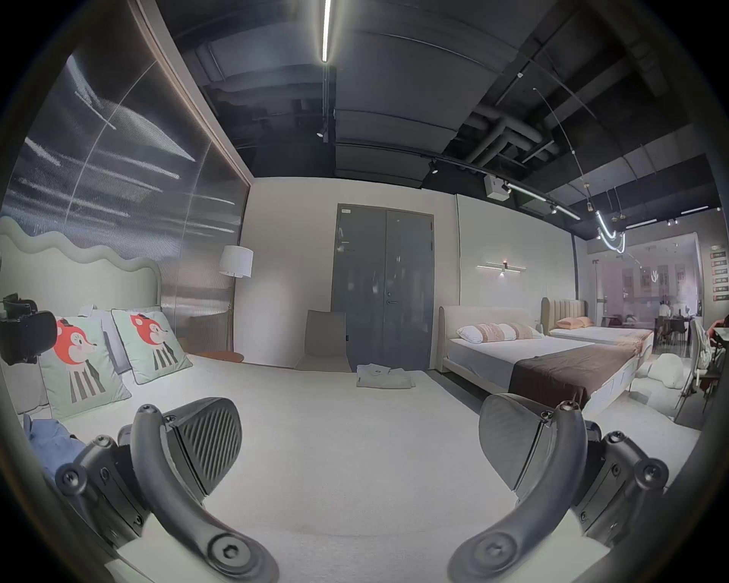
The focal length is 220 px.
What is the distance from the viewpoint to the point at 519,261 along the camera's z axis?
10.485ft

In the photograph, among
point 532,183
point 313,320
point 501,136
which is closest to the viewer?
point 313,320

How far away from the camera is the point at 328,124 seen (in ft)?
6.242

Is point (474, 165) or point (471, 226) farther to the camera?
point (471, 226)

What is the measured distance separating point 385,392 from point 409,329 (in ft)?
6.709

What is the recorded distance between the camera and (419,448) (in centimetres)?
52.4

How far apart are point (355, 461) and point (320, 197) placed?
10.061ft

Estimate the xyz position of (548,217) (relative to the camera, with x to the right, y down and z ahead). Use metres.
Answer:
(4.022, -1.643, 3.405)

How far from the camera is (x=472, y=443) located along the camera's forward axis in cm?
51.7

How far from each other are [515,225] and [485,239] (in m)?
0.886

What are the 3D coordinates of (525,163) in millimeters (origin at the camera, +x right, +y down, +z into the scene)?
(3033, -2449, 2837)

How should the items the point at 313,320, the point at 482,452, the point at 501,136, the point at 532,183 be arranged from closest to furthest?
the point at 482,452
the point at 313,320
the point at 501,136
the point at 532,183

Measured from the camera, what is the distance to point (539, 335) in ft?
8.250

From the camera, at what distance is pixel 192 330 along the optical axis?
1680 mm

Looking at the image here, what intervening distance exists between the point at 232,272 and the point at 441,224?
2891 mm

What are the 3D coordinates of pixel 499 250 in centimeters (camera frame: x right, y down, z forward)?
(227.8, -71.1, 315.2)

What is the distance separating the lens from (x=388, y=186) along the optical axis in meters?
2.989

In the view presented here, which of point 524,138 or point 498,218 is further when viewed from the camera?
point 498,218

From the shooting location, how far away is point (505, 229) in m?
3.196

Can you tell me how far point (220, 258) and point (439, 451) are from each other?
2.744 metres

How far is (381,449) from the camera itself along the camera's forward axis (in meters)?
0.527

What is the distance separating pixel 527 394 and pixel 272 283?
303.8cm

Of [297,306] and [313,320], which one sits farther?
[297,306]
